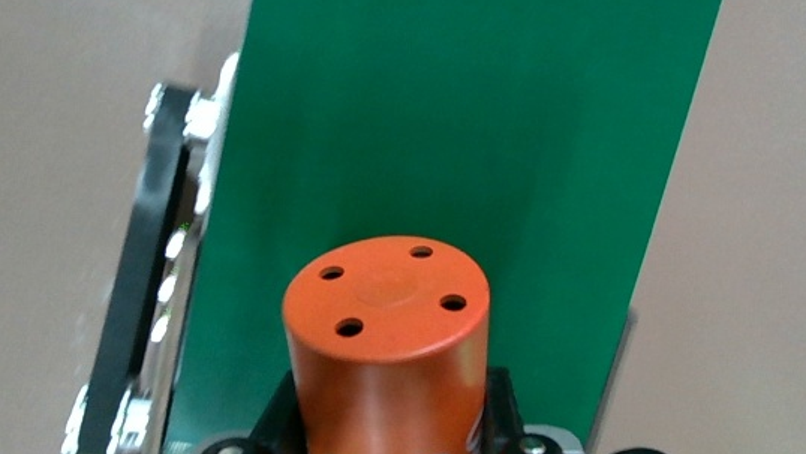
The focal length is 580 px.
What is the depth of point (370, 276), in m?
0.134
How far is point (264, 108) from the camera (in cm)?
17.4
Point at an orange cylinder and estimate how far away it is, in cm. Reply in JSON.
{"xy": [385, 315], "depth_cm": 12.1}
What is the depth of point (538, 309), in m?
0.201
